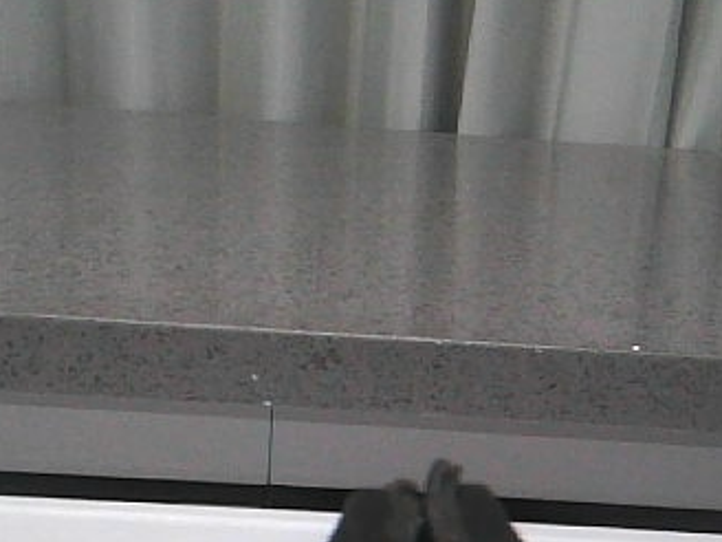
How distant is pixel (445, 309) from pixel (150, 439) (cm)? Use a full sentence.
Pixel (445, 309) lies at a distance from pixel (150, 439) of about 16.3cm.
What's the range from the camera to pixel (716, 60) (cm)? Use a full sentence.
Pixel (716, 60) has a depth from the camera of 108.9cm.
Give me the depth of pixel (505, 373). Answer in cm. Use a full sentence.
In this image, the depth of pixel (505, 373) is roughly 51.3cm.
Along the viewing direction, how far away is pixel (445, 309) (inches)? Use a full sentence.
From the viewpoint of this photo, pixel (445, 309) is 22.0in away.
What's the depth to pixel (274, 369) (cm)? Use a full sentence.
The z-distance from the camera to pixel (274, 369) is 51.8cm.
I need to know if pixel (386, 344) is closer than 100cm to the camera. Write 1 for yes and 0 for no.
1
